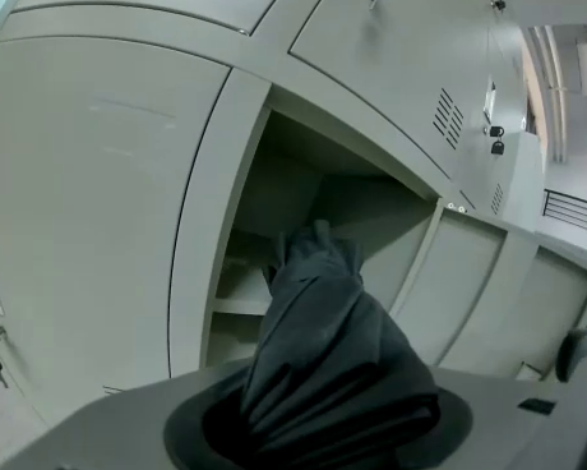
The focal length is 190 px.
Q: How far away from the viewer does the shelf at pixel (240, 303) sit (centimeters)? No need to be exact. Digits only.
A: 23
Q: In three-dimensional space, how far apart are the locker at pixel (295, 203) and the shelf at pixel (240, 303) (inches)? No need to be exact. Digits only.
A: 15
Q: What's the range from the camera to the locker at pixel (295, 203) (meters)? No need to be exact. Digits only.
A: 0.57
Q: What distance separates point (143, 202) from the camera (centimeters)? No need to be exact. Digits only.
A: 12
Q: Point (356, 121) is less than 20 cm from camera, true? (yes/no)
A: yes
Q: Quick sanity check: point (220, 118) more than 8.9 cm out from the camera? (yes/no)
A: yes
